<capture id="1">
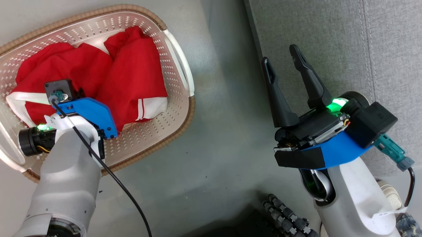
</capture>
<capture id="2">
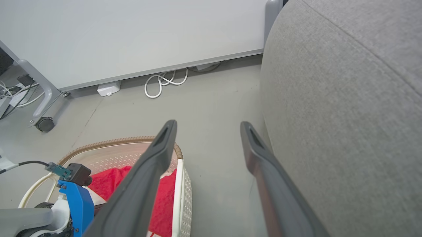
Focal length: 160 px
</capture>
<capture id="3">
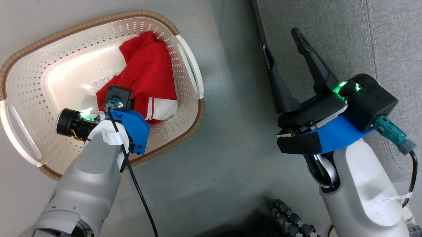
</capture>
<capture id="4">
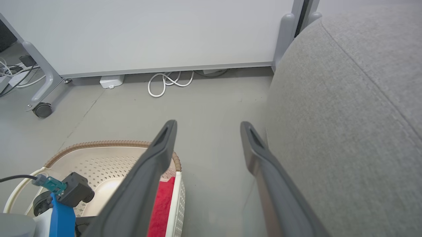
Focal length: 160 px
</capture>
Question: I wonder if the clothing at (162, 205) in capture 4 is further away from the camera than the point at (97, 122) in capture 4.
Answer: nope

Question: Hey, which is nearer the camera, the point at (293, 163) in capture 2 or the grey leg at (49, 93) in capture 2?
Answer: the point at (293, 163) in capture 2

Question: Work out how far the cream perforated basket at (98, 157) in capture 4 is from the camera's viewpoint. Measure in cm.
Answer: 36.0 cm

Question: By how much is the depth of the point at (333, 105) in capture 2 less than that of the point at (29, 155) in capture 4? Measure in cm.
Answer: 39.1 cm

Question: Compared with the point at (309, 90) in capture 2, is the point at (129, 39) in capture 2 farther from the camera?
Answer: yep

